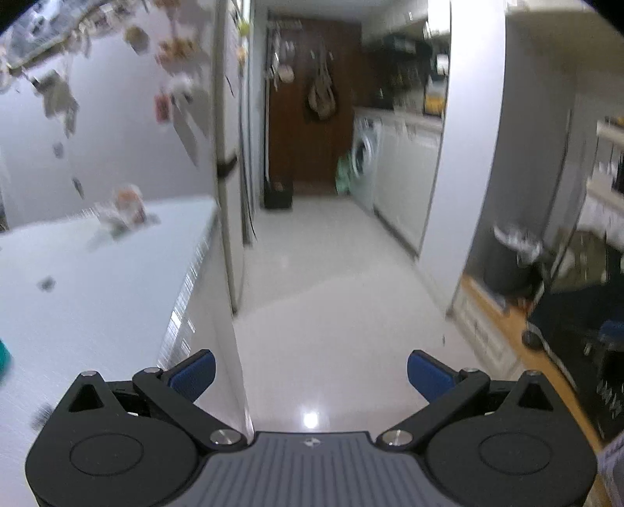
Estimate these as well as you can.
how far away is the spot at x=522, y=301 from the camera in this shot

106 centimetres.

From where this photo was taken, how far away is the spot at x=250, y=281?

161 centimetres.

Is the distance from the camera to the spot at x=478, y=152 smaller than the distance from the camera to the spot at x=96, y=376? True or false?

False.

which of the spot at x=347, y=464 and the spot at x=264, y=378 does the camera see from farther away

The spot at x=264, y=378.

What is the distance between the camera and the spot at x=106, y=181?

86 centimetres.

